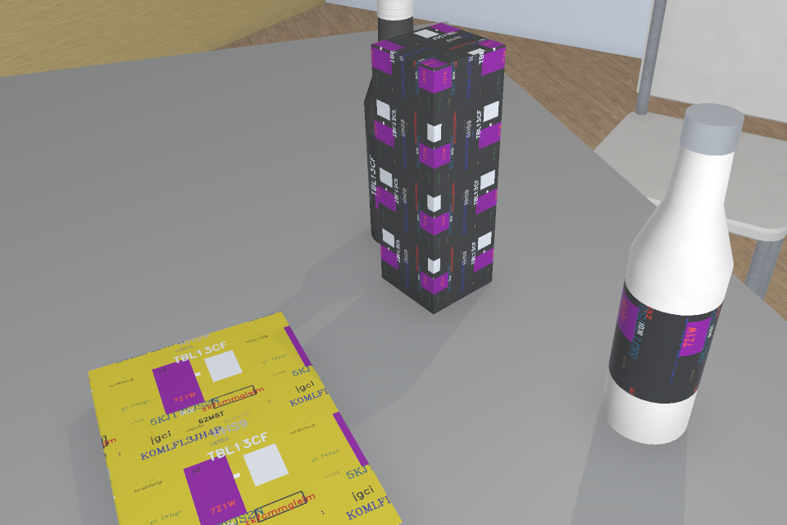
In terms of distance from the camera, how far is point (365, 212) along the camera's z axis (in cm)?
77.2

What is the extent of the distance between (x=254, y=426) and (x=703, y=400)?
32.3 centimetres

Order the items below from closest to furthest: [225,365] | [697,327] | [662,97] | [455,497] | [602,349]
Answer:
[697,327]
[455,497]
[225,365]
[602,349]
[662,97]

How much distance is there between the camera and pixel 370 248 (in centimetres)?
71.8

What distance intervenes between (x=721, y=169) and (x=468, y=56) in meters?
0.197

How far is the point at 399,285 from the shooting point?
2.158 feet

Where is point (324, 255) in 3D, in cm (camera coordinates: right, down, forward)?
(-6.6, -0.7, 71.0)

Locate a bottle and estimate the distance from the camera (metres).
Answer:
[675, 286], 0.437 metres

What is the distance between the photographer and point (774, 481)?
486 millimetres

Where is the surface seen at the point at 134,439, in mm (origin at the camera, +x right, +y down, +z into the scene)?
(-170, 116, 487)

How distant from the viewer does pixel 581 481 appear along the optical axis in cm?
49.0

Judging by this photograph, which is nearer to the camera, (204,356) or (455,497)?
(455,497)

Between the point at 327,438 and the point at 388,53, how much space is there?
27.4 cm

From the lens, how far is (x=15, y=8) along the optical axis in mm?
2789

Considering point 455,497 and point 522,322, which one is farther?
point 522,322

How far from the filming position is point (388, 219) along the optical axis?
629 mm

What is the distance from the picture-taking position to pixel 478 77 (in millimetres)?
539

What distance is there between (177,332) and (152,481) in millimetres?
185
